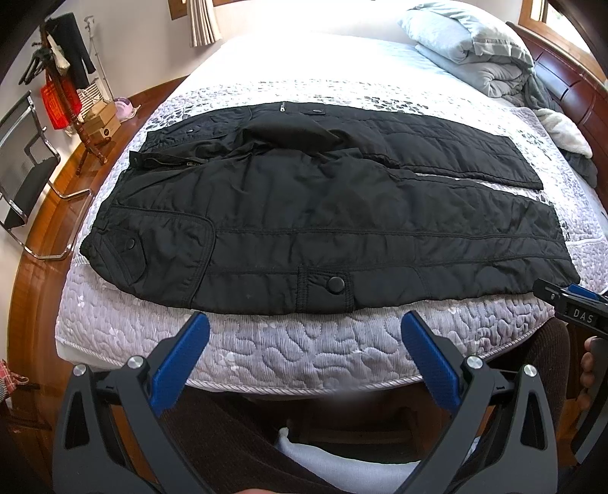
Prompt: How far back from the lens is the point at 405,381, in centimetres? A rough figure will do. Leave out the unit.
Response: 23

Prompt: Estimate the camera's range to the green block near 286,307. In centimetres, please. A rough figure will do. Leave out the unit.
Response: Can't see any green block

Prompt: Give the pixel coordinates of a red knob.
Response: No red knob visible

